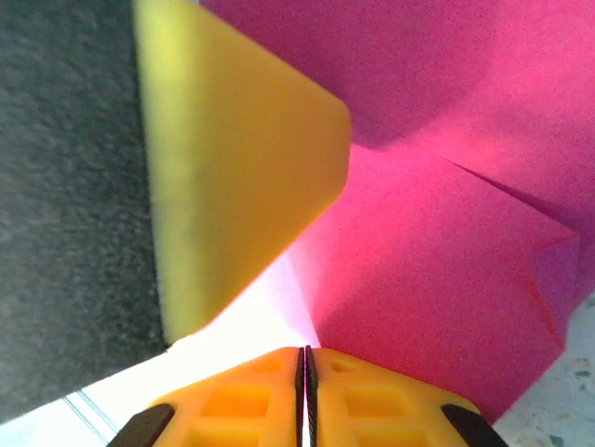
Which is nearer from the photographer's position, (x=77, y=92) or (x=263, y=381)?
(x=77, y=92)

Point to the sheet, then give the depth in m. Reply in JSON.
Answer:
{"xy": [442, 241], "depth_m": 0.070}

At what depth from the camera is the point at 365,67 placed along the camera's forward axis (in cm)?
7.1

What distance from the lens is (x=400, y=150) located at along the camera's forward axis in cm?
7.0

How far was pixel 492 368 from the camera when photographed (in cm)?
7.1

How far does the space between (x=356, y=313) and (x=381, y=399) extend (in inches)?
0.81

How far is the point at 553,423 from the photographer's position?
7.0 centimetres

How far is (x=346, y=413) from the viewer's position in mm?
60

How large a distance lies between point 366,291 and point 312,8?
0.059 meters

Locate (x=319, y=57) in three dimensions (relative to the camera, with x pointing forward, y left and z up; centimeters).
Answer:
(7.5, -0.5, 3.3)

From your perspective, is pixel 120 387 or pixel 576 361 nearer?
pixel 576 361

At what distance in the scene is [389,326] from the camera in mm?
81

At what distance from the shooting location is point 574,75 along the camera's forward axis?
52mm

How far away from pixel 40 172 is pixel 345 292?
2.65 inches

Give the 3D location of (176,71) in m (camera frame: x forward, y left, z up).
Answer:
(0.033, 0.011, 0.013)

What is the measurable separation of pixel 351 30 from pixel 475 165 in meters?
0.034

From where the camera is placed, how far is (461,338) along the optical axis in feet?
0.239
